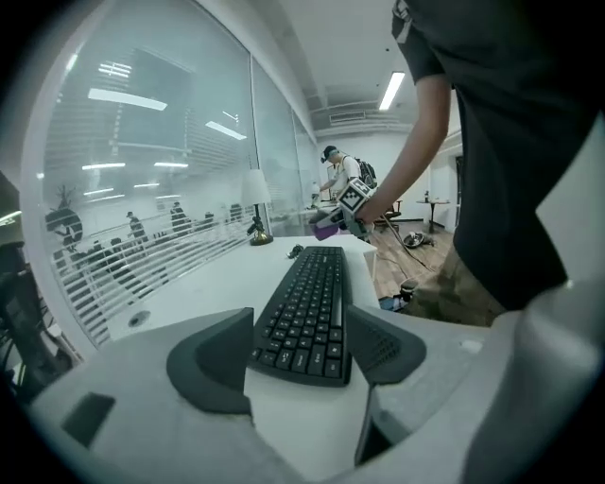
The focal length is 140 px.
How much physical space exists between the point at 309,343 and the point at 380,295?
1.40m

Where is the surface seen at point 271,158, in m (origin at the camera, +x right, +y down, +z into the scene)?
(-0.257, -0.716, 1.144)

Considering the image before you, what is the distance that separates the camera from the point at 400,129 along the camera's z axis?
2818mm

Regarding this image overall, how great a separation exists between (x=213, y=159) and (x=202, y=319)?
30.71 inches

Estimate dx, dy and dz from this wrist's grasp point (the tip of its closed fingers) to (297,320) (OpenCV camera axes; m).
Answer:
(-0.014, 0.075, 0.095)

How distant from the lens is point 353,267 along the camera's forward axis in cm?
40.2

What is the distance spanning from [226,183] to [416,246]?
113.17 inches

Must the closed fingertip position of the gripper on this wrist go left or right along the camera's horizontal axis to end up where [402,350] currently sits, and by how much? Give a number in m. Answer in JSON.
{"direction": "right", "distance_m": 0.032}

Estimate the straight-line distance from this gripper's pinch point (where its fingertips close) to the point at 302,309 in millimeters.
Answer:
138

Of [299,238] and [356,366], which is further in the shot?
[299,238]

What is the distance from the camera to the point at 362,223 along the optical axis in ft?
1.35

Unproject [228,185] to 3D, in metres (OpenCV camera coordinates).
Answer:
(-0.391, -0.290, 0.693)

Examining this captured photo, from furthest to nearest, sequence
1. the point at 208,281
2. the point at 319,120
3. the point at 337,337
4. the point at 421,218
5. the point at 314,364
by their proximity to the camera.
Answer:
1. the point at 421,218
2. the point at 319,120
3. the point at 208,281
4. the point at 337,337
5. the point at 314,364

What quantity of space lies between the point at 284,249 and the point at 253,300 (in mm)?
336

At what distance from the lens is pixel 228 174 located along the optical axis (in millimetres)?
689

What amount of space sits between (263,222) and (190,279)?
0.70 metres

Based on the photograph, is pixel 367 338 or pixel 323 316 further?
pixel 323 316

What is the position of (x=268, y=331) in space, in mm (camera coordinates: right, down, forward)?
(-47, 137, 188)

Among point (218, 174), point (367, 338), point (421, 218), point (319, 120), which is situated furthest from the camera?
point (421, 218)

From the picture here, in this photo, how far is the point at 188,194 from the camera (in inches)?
18.88

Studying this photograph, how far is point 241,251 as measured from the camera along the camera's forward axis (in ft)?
2.13

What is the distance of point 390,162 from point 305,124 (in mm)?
2595

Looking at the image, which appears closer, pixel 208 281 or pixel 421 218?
pixel 208 281

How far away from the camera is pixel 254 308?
27.5 centimetres

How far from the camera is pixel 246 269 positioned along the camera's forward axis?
0.46 meters

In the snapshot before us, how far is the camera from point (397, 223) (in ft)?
12.09

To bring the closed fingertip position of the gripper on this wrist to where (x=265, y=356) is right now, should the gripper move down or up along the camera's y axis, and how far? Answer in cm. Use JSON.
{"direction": "down", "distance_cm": 9.6}
